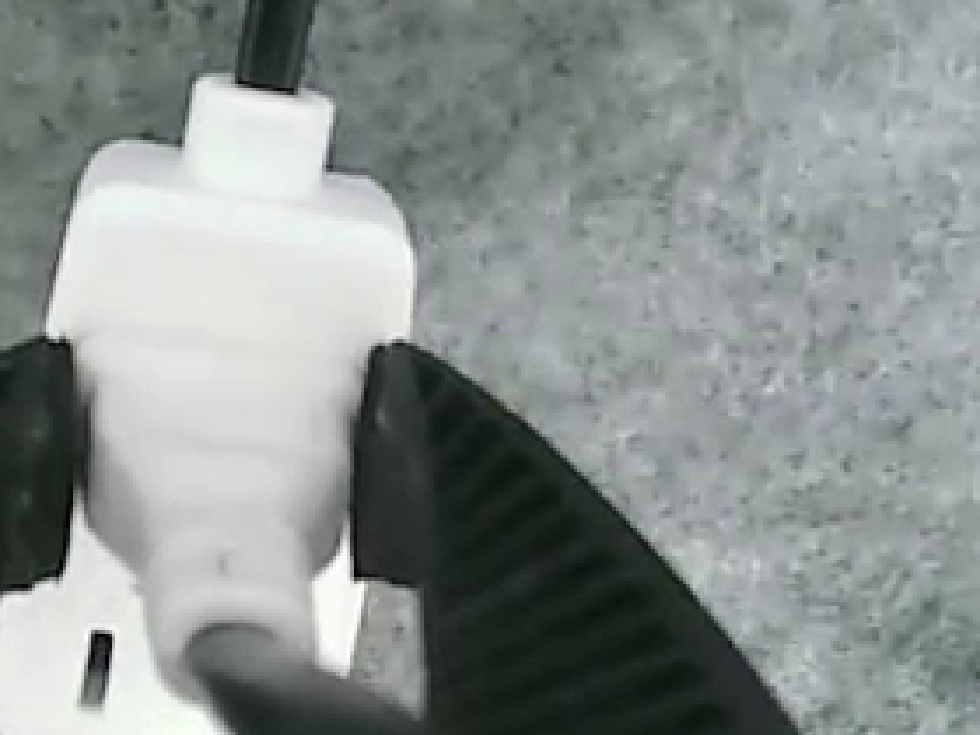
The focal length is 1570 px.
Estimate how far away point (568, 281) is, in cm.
13.8
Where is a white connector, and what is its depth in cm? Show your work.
Pixel: (232, 274)
Endpoints: (72, 344), (352, 421)
Span in the image = √((352 - 72)² + (421 - 344)²) = 290 px
Physical span ≈ 2.1 cm
Depth = focal length · physical span / span in the image = 1570 · 2.1 / 290 = 11.4 cm
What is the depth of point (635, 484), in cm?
14.4
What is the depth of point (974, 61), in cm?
13.4
